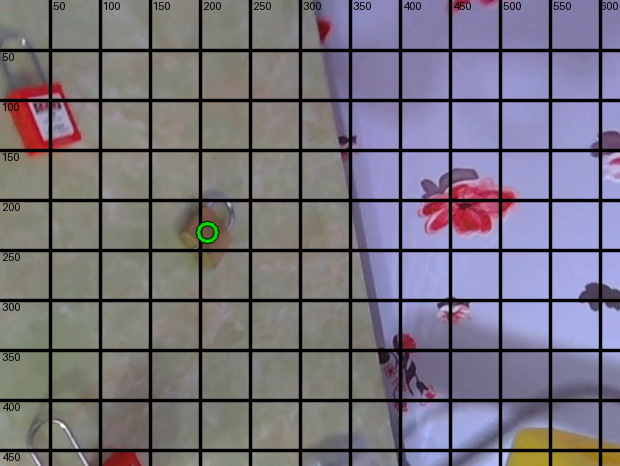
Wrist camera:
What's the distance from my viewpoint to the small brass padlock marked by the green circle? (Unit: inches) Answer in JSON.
{"result_in": 20}
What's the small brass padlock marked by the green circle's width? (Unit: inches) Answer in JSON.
{"result_in": 2}
